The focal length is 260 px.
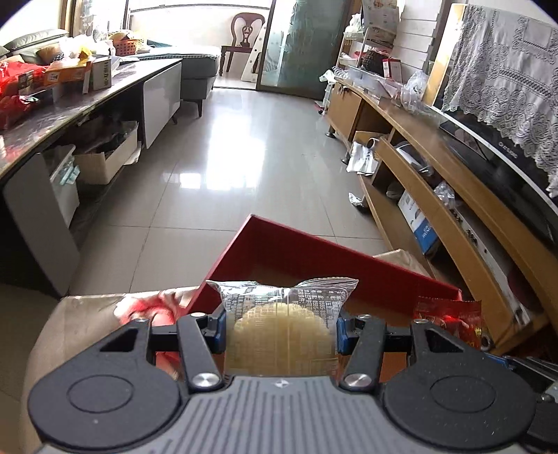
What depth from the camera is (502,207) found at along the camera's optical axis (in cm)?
40.9

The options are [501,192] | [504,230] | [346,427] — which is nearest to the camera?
[346,427]

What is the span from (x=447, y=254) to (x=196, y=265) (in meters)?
0.676

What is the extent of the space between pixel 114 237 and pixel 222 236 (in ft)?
1.075

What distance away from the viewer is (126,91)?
62.6 cm

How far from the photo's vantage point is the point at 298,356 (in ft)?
0.393

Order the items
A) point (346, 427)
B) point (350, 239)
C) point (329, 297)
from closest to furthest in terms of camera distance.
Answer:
point (346, 427) < point (329, 297) < point (350, 239)

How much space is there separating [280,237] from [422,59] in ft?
4.129

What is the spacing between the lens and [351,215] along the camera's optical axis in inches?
36.05

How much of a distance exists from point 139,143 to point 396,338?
96.4cm

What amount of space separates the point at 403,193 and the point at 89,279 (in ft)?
3.121

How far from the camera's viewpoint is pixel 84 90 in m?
0.453

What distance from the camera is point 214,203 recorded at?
0.832m

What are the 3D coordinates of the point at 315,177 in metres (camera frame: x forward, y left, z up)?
(1.069, -0.142, 0.277)

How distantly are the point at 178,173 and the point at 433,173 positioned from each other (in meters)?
0.875

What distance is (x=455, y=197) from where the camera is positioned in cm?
47.3

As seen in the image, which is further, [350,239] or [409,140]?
[350,239]

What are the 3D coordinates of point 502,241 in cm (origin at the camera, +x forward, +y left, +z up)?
(31.8, -37.1, 0.4)

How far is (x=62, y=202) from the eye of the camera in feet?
1.380

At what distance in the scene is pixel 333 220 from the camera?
2.864 feet

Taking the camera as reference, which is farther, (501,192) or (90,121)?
(90,121)

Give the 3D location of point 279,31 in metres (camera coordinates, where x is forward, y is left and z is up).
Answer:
(1.767, 0.020, 1.910)

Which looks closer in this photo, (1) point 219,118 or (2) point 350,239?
(2) point 350,239
